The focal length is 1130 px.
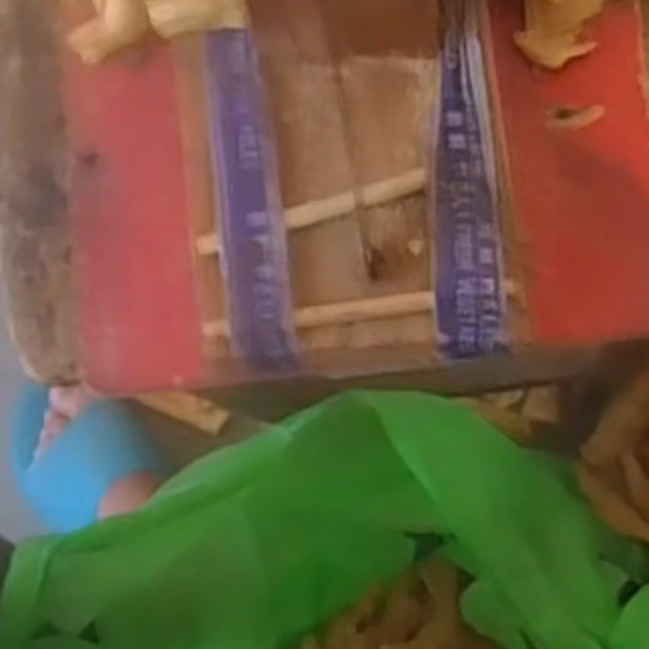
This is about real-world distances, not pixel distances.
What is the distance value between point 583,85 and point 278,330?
0.364 ft

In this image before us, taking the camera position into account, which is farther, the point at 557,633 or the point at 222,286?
the point at 557,633

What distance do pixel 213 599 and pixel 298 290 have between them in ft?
1.224

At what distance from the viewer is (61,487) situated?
0.745 m

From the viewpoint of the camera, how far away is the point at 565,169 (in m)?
0.314

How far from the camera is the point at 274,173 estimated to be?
0.996 ft

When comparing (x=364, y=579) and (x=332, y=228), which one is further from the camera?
(x=364, y=579)

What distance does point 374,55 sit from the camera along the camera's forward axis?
309mm

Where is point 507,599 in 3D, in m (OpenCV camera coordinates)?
(0.090, 0.136, 0.545)

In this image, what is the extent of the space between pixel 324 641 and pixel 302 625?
0.052 feet

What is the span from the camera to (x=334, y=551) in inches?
25.49

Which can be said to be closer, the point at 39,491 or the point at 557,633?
the point at 557,633

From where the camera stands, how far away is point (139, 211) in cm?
33.4

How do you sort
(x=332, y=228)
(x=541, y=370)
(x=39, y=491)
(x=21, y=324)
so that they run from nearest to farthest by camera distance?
1. (x=332, y=228)
2. (x=21, y=324)
3. (x=541, y=370)
4. (x=39, y=491)

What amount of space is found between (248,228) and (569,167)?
91 mm

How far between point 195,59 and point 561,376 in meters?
0.335

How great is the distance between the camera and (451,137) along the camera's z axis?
11.66 inches

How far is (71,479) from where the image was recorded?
737 millimetres

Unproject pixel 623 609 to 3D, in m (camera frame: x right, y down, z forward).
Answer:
(0.160, 0.152, 0.588)

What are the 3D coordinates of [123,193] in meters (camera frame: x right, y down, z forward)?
(-0.058, -0.038, 0.336)

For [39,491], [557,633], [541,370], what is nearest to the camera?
[557,633]

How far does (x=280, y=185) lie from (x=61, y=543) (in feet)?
0.787

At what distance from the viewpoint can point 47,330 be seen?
0.346 m
